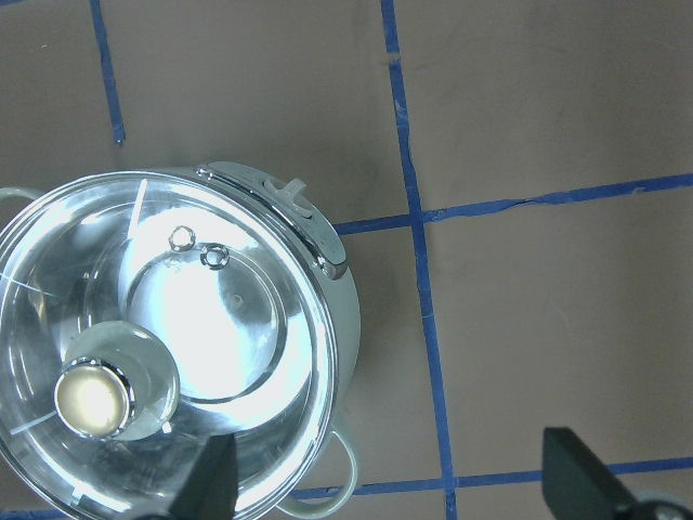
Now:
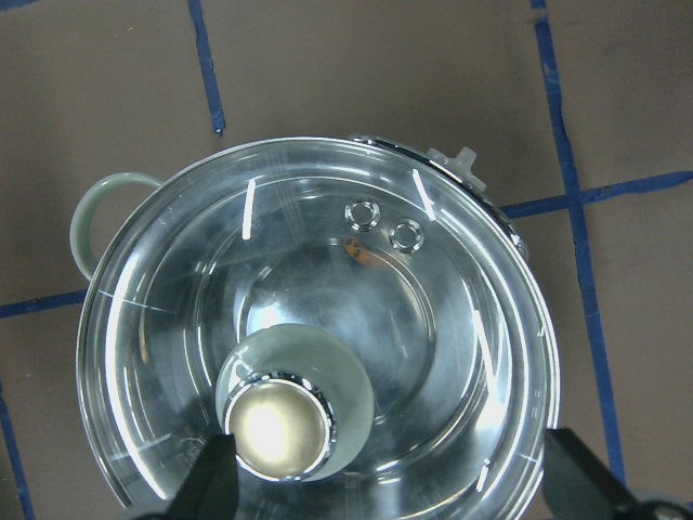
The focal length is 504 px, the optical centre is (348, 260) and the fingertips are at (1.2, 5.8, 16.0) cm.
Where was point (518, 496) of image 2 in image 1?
[299, 469]
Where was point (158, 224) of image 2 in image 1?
[32, 233]
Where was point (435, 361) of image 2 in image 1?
[284, 350]
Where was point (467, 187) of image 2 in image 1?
[281, 215]
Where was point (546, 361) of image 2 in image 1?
[329, 359]
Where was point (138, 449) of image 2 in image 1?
[27, 425]
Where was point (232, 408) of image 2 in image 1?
[60, 382]
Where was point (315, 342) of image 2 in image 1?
[137, 337]
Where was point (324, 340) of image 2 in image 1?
[146, 335]
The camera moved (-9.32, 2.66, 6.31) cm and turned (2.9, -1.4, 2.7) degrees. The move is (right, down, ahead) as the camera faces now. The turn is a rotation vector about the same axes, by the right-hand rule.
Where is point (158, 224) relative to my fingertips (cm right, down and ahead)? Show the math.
Match in image 1: (32, 233)
Lens distortion: small
Corrected for the turn = (32, 233) rotated by (-2.9, 1.4, -2.7) degrees = (49, 273)
Parallax in x = 49 − 158 = -109 px
Pixels from centre = 49 − 348 = -299 px
Depth = (focal length × move right − pixels from centre × move ahead) / parallax = (504 × (-9.32) − (-299) × 6.31) / (-109) = (-4697.28 − (-1886.69)) / (-109) = -2810.59 / (-109) = 25.8 cm
Right of the camera = (x − centre x) × depth / focal length = (158 − 348) × 25.8 / 504 = -9.7 cm
Down from the camera = (y − centre y) × depth / focal length = (224 − 260) × 25.8 / 504 = -1.8 cm
Offset = (right, down, depth) − fingertips = (-9.7, -1.8, 25.8) − (1.2, 5.8, 16.0) = (-10.9, -7.6, 9.8) cm
Between the fingers? no
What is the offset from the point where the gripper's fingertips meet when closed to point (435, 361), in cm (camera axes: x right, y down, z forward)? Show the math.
Match in image 1: (284, 350)
Lens distortion: small
Corrected for the turn = (284, 350) rotated by (-2.9, 1.4, -2.7) degrees = (301, 379)
Parallax in x = 301 − 435 = -134 px
Pixels from centre = 301 − 348 = -47 px
Depth = (focal length × move right − pixels from centre × move ahead) / parallax = (504 × (-9.32) − (-47) × 6.31) / (-134) = (-4697.28 − (-296.57)) / (-134) = -4400.71 / (-134) = 32.8 cm
Right of the camera = (x − centre x) × depth / focal length = (435 − 348) × 32.8 / 504 = 5.7 cm
Down from the camera = (y − centre y) × depth / focal length = (361 − 260) × 32.8 / 504 = 6.6 cm
Offset = (right, down, depth) − fingertips = (5.7, 6.6, 32.8) − (1.2, 5.8, 16.0) = (4.5, 0.8, 16.8) cm
Between the fingers? no
